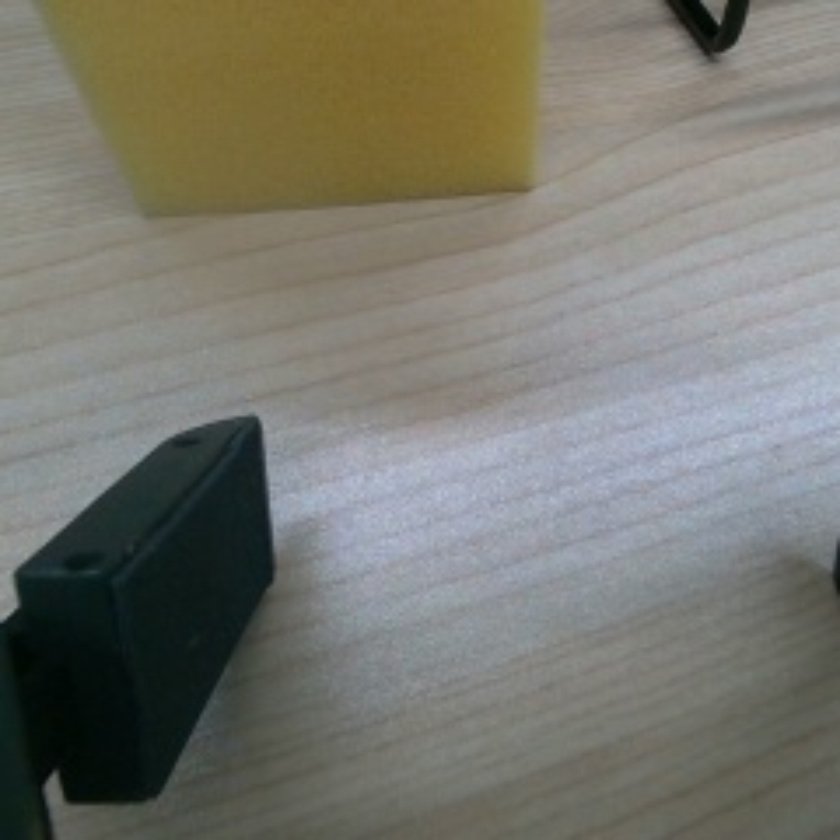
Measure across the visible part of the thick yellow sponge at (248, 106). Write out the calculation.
Physical size ≈ 6.7 cm
Edges: (89, 106), (537, 106)
Size in the image = 537 - 89 = 448 px
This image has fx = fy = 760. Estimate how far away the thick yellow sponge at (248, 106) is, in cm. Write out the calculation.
Distance from the camera = focal length · physical size / size in the image = 760 · 6.7 / 448 = 11.4 cm
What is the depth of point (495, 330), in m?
0.122
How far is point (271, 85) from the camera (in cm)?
11.1
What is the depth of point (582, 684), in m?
0.096
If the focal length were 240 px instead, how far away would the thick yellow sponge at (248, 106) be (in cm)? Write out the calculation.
Distance from the camera = focal length · physical size / size in the image = 240 · 6.7 / 448 = 3.6 cm
